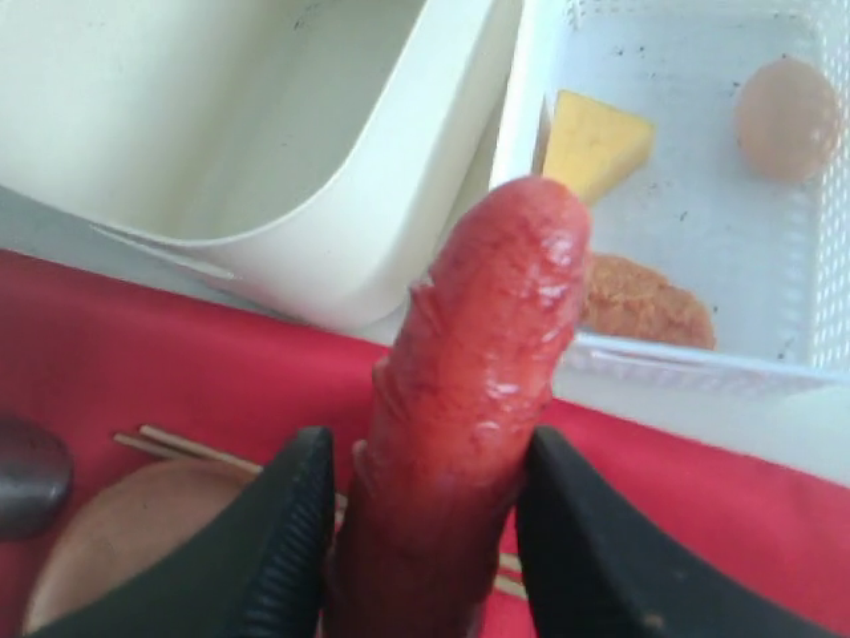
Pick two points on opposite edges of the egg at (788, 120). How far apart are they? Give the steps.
True size ~ 5.3 cm
Endpoints: (774, 178), (803, 62)
Apparent size = sqrt((803 - 774)**2 + (178 - 62)**2) = 120 px
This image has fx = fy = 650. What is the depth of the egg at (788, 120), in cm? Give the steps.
Depth = focal length * true size / apparent size = 650 * 5.3 / 120 = 28.7 cm
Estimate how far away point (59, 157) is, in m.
0.302
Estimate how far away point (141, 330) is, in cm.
36.0
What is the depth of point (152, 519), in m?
0.321
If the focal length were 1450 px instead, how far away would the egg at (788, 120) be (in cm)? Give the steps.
Depth = focal length * true size / apparent size = 1450 * 5.3 / 120 = 64.0 cm
